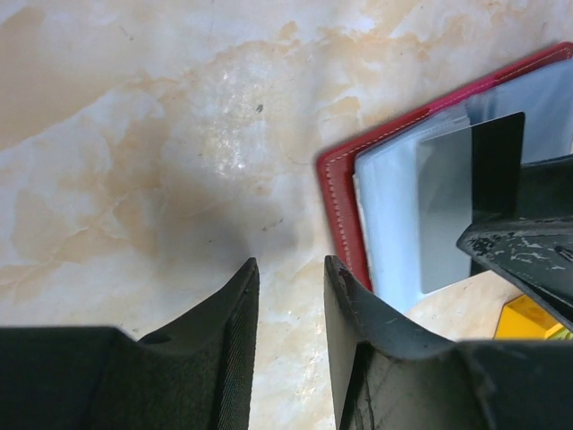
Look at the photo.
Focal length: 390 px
[INFO] measured depth of the point at (412,373) (cm): 4.7
[INFO] the point at (152,97) distance from viewpoint (cm): 11.2
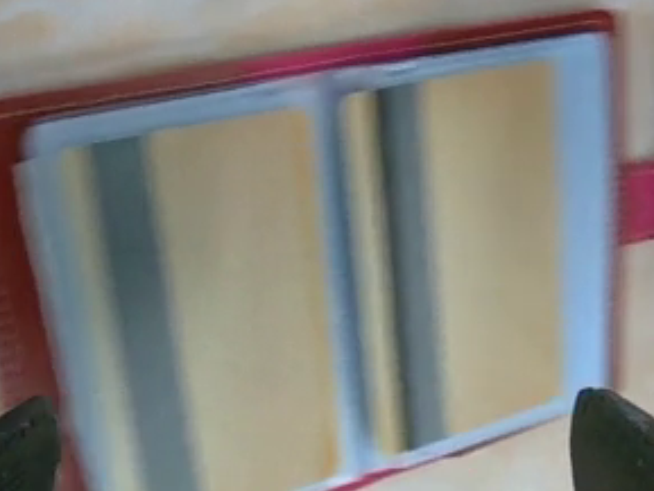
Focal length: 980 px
[INFO] measured depth of the point at (304,59) (cm): 20.7
[INFO] the point at (372,467) distance from viewpoint (cm): 22.9
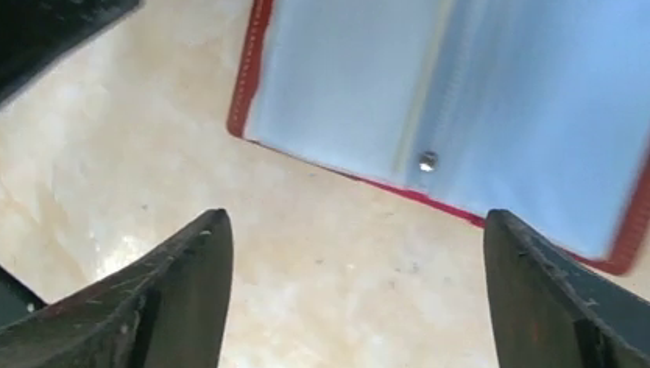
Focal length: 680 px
[INFO] measured depth of the point at (94,30) (cm): 18.0
[INFO] the point at (443,267) distance from viewpoint (cm): 25.6
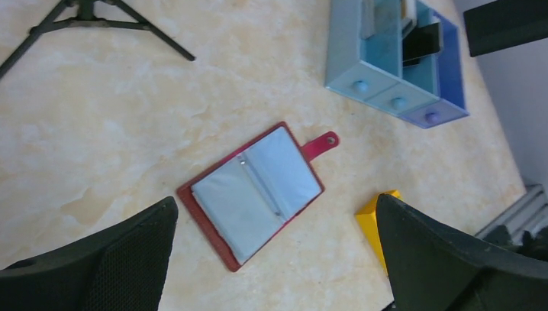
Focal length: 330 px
[INFO] measured depth of the point at (445,191) (cm): 55.4
[INFO] the point at (546,309) distance from viewpoint (cm): 5.5
